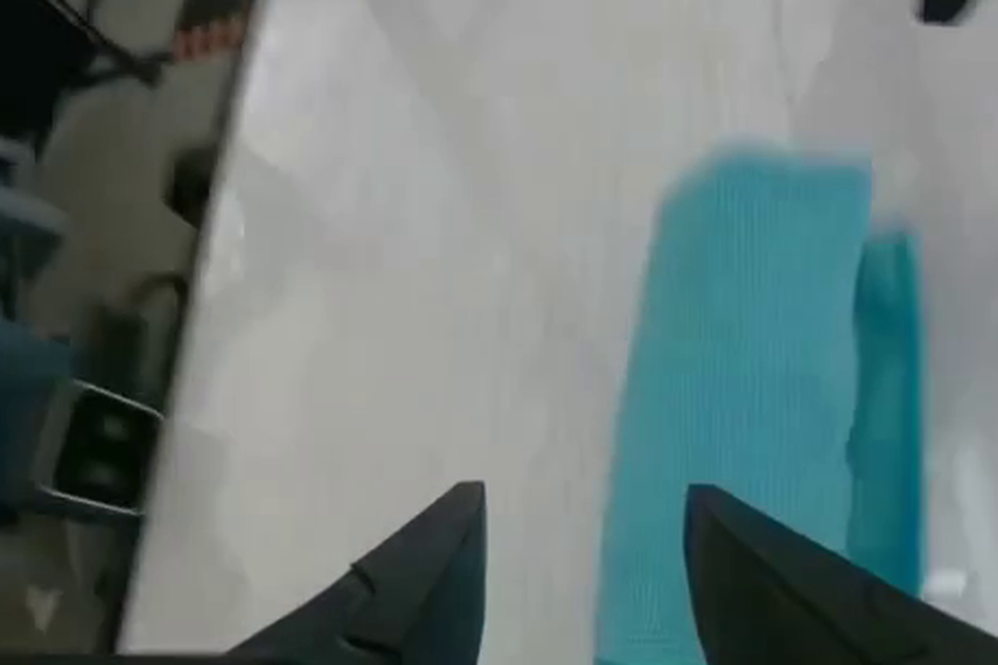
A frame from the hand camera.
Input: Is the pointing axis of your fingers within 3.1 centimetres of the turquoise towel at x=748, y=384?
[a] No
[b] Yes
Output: [a] No
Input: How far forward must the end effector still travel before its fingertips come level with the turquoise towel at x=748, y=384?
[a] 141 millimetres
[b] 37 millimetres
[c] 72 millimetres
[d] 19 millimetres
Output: [c] 72 millimetres
